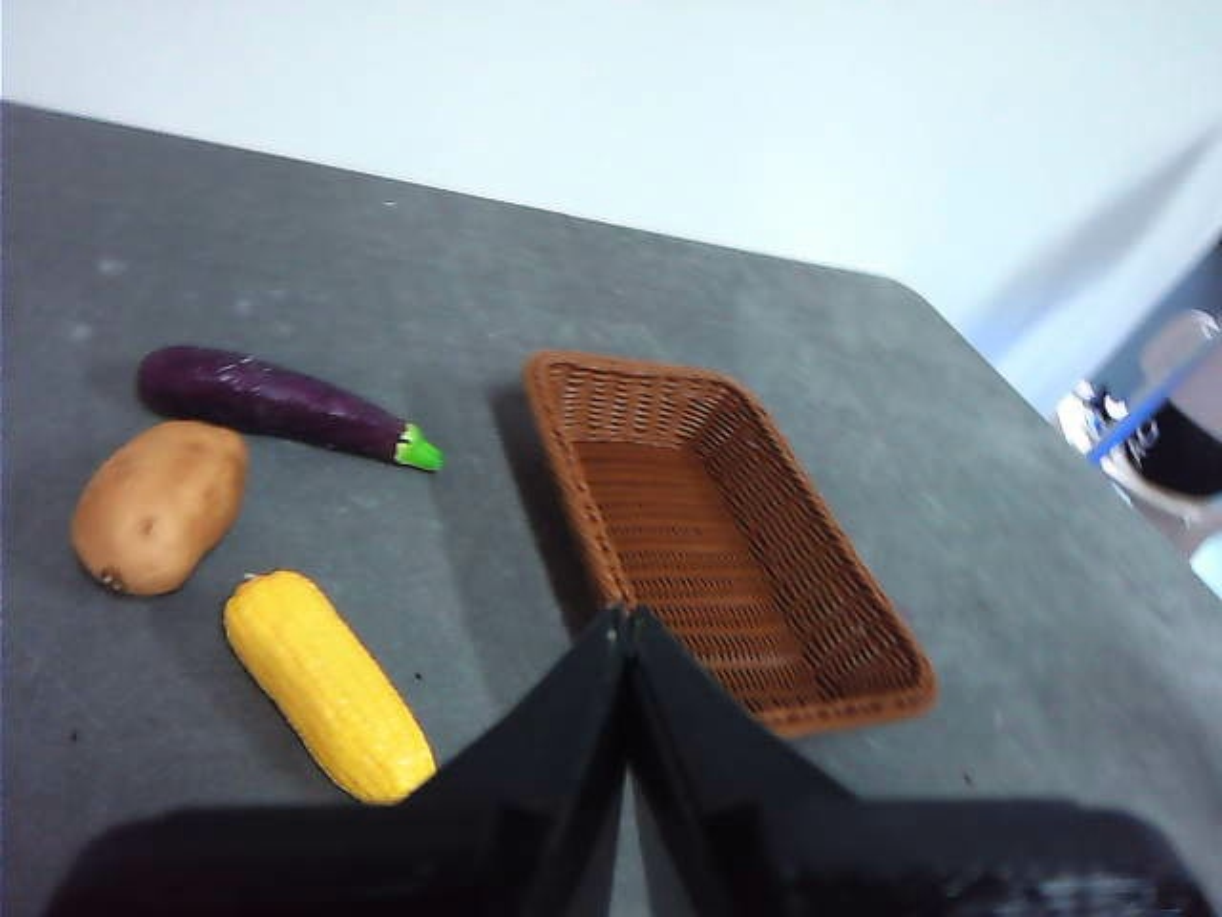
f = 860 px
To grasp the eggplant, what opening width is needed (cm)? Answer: 3.7
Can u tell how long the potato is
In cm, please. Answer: 8.8
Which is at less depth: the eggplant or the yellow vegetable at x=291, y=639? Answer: yellow vegetable
